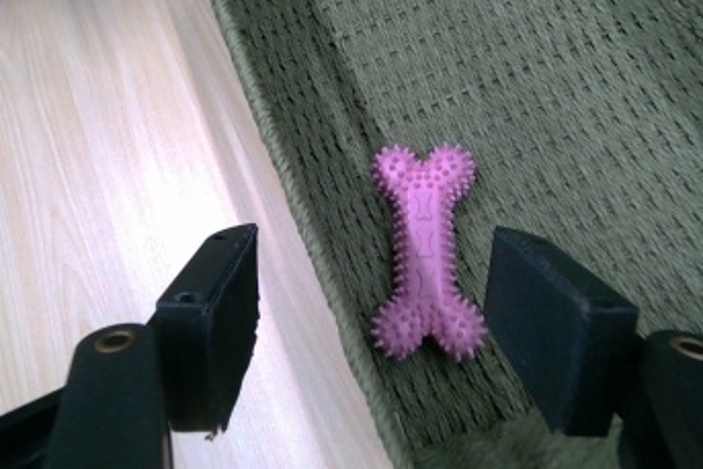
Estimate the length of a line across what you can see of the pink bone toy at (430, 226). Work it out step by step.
True span ≈ 9.8 cm
Edges: (429, 336), (431, 152)
Apparent span = √((431 - 429)² + (336 - 152)²) = 184 px
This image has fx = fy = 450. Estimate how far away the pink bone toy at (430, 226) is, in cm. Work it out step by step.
Depth = focal length · true span / apparent span = 450 · 9.8 / 184 = 24.0 cm
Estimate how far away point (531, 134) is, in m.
0.270
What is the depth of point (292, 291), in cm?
27.1
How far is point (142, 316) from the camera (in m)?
0.280
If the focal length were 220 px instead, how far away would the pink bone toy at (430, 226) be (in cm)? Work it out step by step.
Depth = focal length · true span / apparent span = 220 · 9.8 / 184 = 11.7 cm
